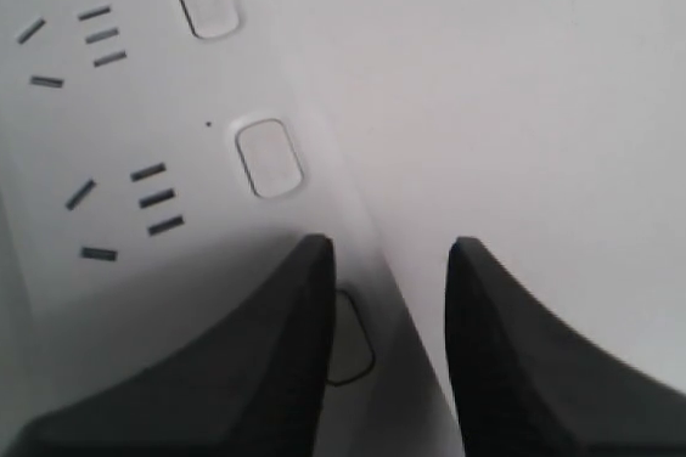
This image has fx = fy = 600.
In a straight line, how far is the switch seen at x=350, y=339 from the fingertips? Reply in plain English.
Straight-line range from the fingertips to the switch seen at x=350, y=339: 0.9 cm.
